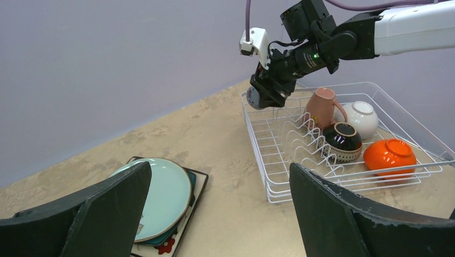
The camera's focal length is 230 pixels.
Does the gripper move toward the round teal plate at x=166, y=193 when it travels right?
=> No.
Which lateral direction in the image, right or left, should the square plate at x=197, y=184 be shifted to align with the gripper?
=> Right.
